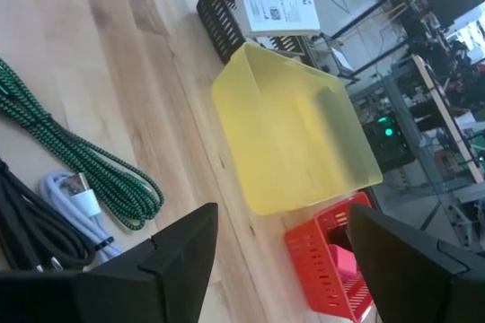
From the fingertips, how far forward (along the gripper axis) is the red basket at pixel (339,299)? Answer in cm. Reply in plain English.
Looking down the gripper's axis, the fingertips are behind the red basket at pixel (339,299) by 12.6 centimeters.

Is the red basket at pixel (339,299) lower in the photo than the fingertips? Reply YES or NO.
YES.

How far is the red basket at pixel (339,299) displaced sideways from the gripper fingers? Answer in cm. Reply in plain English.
The left/right gap between the gripper fingers and the red basket at pixel (339,299) measures 7.0 centimeters right.

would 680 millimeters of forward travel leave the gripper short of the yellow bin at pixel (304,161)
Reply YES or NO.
NO

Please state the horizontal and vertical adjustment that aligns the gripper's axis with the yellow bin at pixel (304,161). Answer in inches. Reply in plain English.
The sideways and vertical offset from the gripper's axis to the yellow bin at pixel (304,161) is 2.3 inches right and 3.8 inches down.

